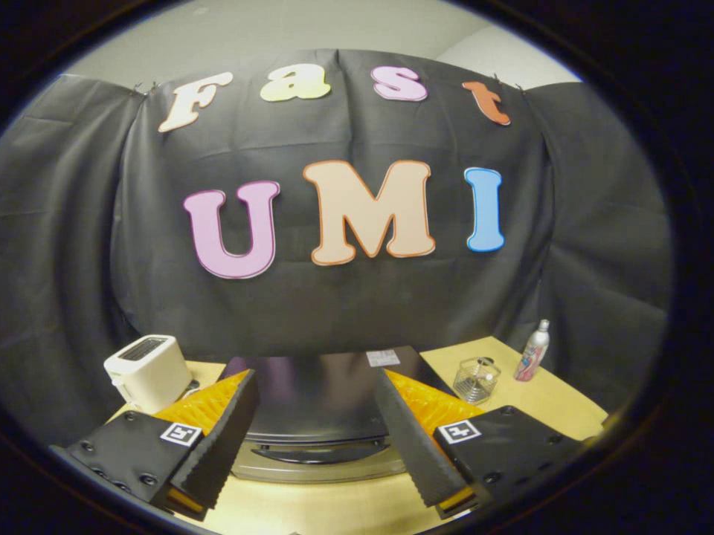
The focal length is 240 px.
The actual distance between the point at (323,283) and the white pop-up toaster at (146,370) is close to 0.52 metres.
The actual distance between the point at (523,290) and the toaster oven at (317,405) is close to 0.90 metres.
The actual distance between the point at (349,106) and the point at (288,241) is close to 0.52 metres.
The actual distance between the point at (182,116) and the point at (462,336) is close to 1.32 metres.
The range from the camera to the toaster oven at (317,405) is 0.25 metres.
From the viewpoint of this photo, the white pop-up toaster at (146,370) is 0.31 metres away.
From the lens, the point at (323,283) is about 0.67 metres away.
